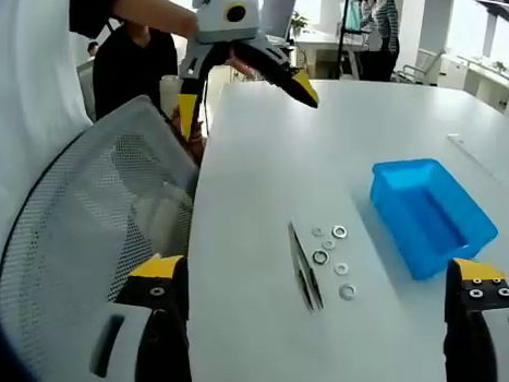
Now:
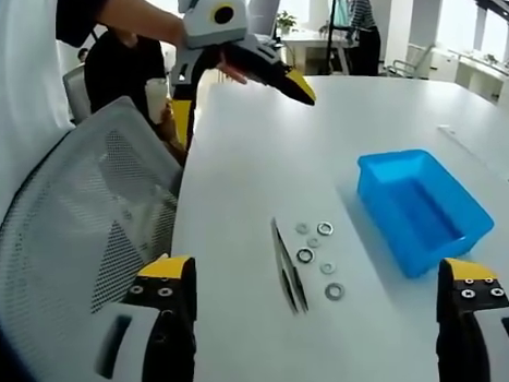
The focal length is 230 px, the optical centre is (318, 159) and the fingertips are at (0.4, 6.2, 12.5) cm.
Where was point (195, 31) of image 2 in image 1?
[207, 26]
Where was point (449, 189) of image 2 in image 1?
[457, 197]
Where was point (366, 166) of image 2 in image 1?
[380, 173]
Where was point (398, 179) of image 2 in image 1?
[409, 187]
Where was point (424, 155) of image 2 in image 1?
[434, 164]
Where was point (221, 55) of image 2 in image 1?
[231, 52]
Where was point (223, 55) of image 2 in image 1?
[233, 52]
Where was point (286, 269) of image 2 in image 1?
[303, 270]
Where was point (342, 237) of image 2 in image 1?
[355, 240]
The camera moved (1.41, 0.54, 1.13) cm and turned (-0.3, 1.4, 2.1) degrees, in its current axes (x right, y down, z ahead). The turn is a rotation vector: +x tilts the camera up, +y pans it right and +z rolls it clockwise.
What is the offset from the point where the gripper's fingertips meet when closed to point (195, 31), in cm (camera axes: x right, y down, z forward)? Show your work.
In image 1: (207, 26)
Lens distortion: too large to triangulate
Depth ≈ 19.8 cm
Right of the camera ≈ -13.6 cm
Down from the camera ≈ -14.1 cm
Offset = (right, down, depth) - fingertips = (-13.6, -14.1, 19.8) - (0.4, 6.2, 12.5) = (-14.0, -20.3, 7.3) cm
Is that point where the fingertips would close? no
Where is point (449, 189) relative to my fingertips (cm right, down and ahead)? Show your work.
In image 1: (457, 197)
Lens distortion: too large to triangulate
Depth ≈ 28.3 cm
Right of the camera ≈ 18.2 cm
Down from the camera ≈ 4.2 cm
Offset = (right, down, depth) - fingertips = (18.2, 4.2, 28.3) - (0.4, 6.2, 12.5) = (17.8, -2.0, 15.8) cm
Is that point where the fingertips would close? no
